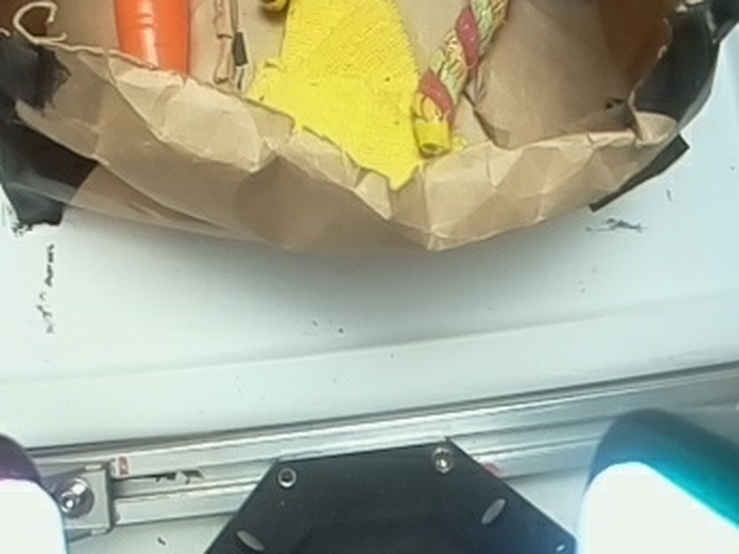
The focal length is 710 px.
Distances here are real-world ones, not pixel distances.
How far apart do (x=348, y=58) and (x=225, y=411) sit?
15.3 cm

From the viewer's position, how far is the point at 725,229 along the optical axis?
30.6 cm

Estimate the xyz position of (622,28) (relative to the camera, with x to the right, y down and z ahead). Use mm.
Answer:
(99, -97, 277)

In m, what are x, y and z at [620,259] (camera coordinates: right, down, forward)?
(0.104, -0.007, 0.301)

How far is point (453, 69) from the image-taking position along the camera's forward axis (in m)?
0.279

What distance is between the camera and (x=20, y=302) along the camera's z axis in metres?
0.279

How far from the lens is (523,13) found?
0.970 feet

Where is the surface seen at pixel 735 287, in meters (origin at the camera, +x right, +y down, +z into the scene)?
(0.154, 0.005, 0.306)

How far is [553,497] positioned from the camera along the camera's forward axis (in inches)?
11.74

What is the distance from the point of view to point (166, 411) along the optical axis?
28.3cm

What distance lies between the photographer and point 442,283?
293 millimetres

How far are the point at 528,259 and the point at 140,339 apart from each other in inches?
6.37

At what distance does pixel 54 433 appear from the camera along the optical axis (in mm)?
279

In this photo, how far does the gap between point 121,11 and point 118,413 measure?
162 mm

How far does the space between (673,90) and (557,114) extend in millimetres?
94

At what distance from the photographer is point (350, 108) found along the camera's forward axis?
28.4 cm

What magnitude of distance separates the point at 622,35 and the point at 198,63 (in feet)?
0.559

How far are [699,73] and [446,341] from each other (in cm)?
13.9
